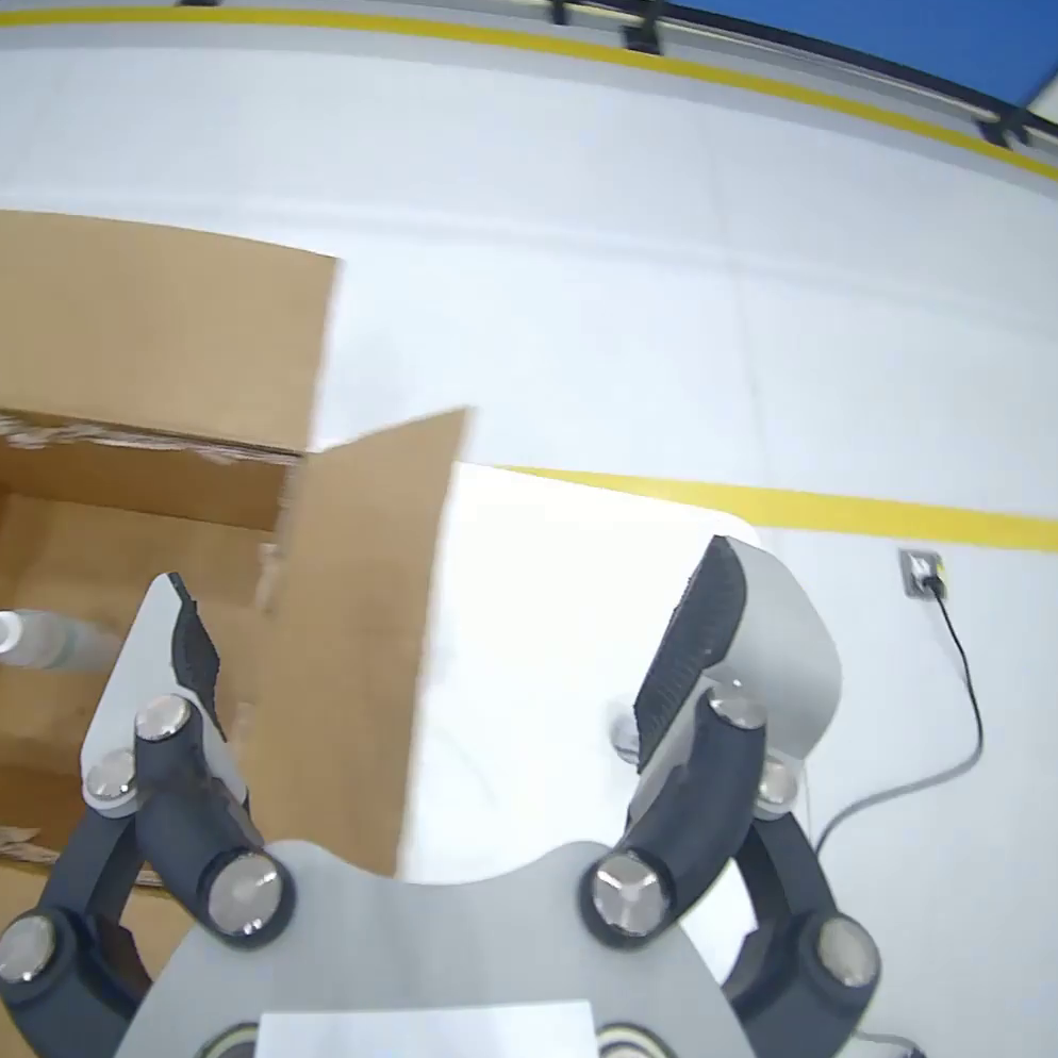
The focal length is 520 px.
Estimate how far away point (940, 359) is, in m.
1.348
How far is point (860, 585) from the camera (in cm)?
110.5
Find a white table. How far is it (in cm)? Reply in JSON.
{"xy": [541, 620], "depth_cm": 43.7}
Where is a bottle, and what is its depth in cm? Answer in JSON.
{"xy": [23, 642], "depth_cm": 29.5}
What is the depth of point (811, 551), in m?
1.116
